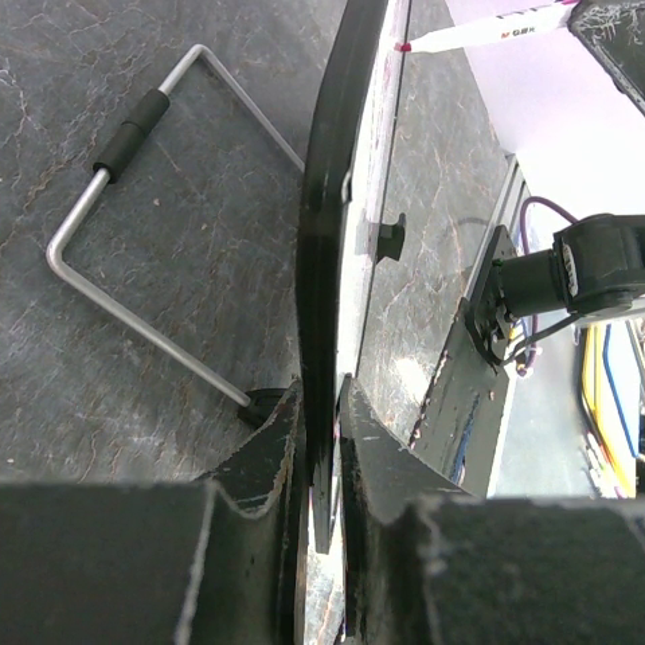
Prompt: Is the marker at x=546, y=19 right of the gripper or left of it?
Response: Right.

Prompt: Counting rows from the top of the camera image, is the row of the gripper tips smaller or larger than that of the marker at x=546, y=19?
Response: Larger.

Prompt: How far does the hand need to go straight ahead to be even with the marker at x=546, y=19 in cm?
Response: 16 cm.

